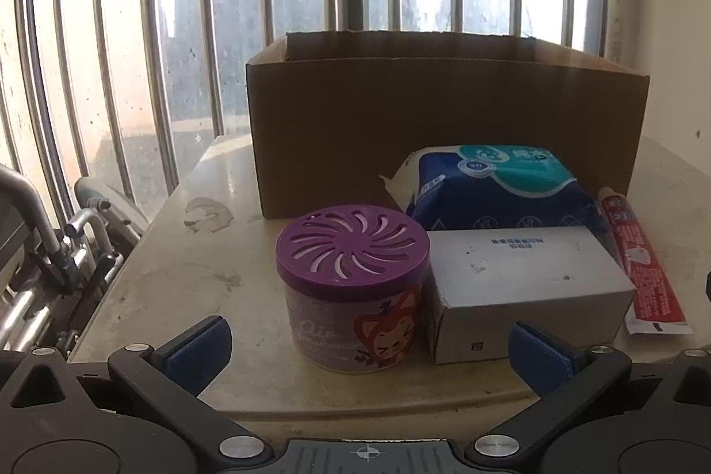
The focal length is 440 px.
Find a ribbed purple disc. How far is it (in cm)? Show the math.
Pixel: (341, 253)
Edges: (276, 253), (428, 253)
Span in the image = 428 − 276 = 152 px
True span ≈ 6.4 cm
Distance from the camera = focal length × true span ÷ span in the image = 440 × 6.4 ÷ 152 = 18.5 cm
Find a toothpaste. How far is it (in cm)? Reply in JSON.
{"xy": [654, 313], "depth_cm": 20.1}
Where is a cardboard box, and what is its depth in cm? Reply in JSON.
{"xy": [555, 279], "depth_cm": 18.7}
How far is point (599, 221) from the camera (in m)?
0.228
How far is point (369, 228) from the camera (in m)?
0.199
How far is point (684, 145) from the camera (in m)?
0.733
